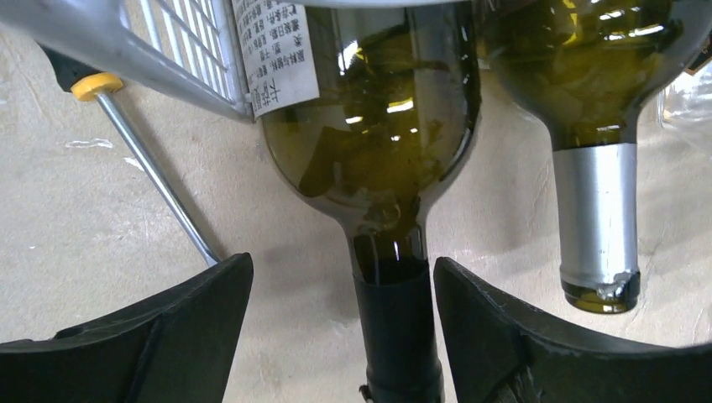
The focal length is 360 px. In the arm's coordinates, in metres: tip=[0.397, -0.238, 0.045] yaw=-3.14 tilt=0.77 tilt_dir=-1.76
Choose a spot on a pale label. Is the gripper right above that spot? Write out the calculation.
Pale label: pixel (273, 31)
Going straight down, the gripper lands at: (342, 262)
Offset right in the image ≈ -0.024 m
Offset up in the image ≈ 0.072 m
Image right, in the arm's axes = (cos(yaw), sin(yaw)) = (cos(-3.14), sin(-3.14)) = (-1.000, -0.002)
Image up, in the arm's axes = (-sin(yaw), cos(yaw)) = (0.002, -1.000)
Move = offset right × image right + offset up × image up = -0.024 × (-1.000, -0.002) + 0.072 × (0.002, -1.000) = (0.024, -0.072) m
Target = tip + move = (0.397, -0.238) + (0.024, -0.072) = (0.421, -0.310) m
Length of the move = √(0.024² + (-0.072)²) = 0.076 m
Lined up (within 0.02 m)? 0.076 ≥ 0.02, so no
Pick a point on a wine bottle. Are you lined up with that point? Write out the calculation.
Wine bottle: pixel (587, 54)
Going straight down, the gripper lands at: (342, 262)
Offset right in the image ≈ 0.078 m
Offset up in the image ≈ 0.077 m
Image right, in the arm's axes = (cos(yaw), sin(yaw)) = (cos(-3.14), sin(-3.14)) = (-1.000, -0.002)
Image up, in the arm's axes = (-sin(yaw), cos(yaw)) = (0.002, -1.000)
Move = offset right × image right + offset up × image up = 0.078 × (-1.000, -0.002) + 0.077 × (0.002, -1.000) = (-0.078, -0.077) m
Target = tip + move = (0.397, -0.238) + (-0.078, -0.077) = (0.319, -0.315) m
Length of the move = √((-0.078)² + (-0.077)²) = 0.110 m
Lined up (within 0.02 m)? 0.110 ≥ 0.02, so no
